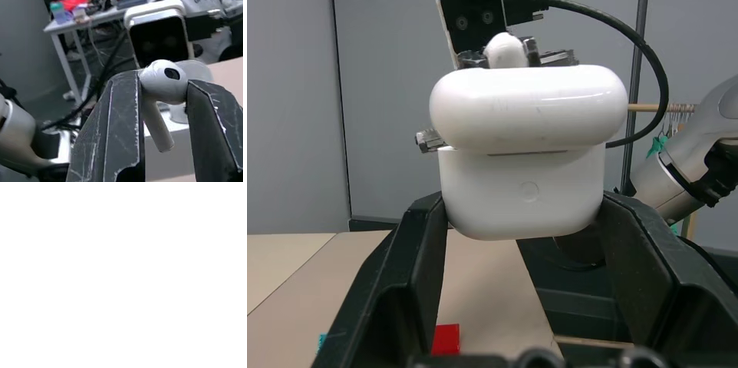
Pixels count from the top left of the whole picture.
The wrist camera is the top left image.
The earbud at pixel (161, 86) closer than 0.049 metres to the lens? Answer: No.
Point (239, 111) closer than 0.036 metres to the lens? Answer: No.
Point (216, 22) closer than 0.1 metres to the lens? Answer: No.
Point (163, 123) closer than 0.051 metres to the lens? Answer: No.
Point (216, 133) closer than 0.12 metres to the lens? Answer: Yes.
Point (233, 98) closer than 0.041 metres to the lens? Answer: No.
